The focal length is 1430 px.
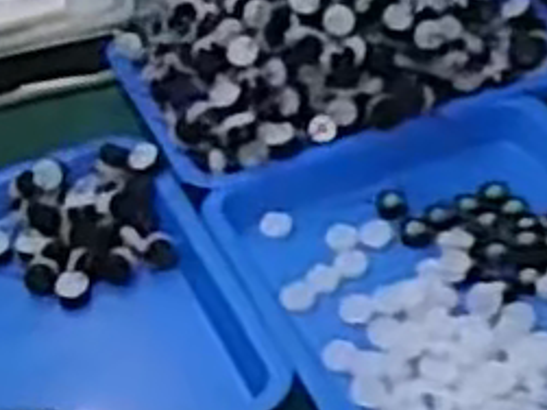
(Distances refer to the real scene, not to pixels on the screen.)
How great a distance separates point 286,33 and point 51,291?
237 millimetres

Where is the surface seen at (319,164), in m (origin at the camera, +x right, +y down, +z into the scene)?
(0.031, -0.027, 0.966)

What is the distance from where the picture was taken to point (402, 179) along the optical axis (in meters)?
0.95

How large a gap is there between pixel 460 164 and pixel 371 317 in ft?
0.49

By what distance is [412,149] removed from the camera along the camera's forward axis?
97.1 centimetres

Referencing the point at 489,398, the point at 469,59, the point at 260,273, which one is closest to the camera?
the point at 489,398

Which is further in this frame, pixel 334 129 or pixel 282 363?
pixel 334 129

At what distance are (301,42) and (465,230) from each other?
0.17 meters

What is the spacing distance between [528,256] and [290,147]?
0.18 meters

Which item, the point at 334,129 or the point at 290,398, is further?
the point at 334,129

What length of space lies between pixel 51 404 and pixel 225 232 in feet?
0.56

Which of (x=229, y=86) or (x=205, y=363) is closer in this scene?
(x=205, y=363)

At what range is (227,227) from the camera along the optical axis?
3.065 ft

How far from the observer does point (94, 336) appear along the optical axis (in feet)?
2.89

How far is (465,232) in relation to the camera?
914mm

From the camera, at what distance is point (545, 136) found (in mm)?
969

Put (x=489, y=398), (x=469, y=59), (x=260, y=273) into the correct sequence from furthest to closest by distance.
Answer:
(x=469, y=59), (x=260, y=273), (x=489, y=398)

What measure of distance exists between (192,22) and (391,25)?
15.0 cm

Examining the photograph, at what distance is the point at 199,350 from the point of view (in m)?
0.85

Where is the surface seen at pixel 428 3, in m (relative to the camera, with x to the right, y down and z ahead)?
(0.109, -0.141, 1.007)

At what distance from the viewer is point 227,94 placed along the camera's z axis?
97.6cm

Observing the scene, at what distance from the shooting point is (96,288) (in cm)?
90.9

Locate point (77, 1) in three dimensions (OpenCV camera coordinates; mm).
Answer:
(-163, -170, 1194)
